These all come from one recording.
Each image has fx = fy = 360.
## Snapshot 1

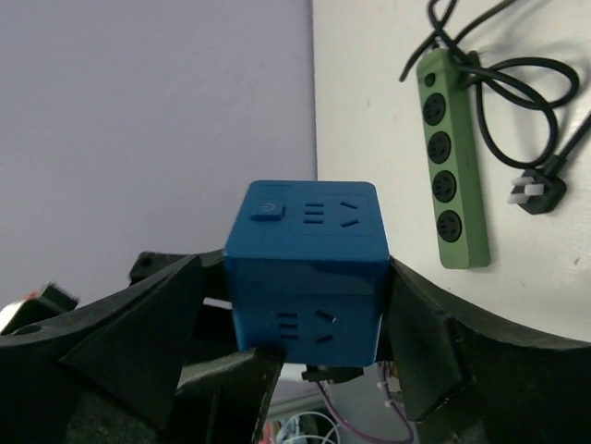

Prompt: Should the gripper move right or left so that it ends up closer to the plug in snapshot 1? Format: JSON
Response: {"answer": "right"}

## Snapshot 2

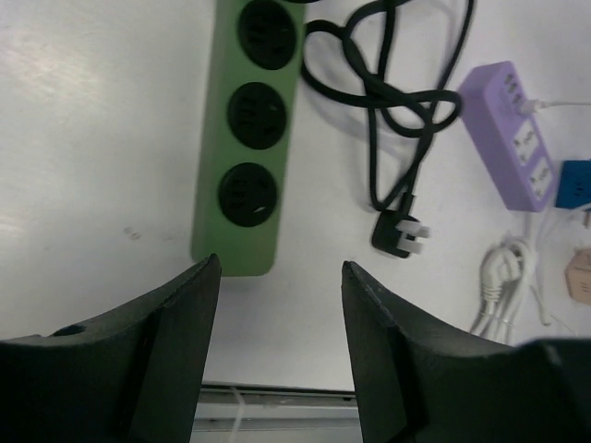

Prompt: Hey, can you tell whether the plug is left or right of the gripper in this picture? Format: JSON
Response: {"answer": "right"}

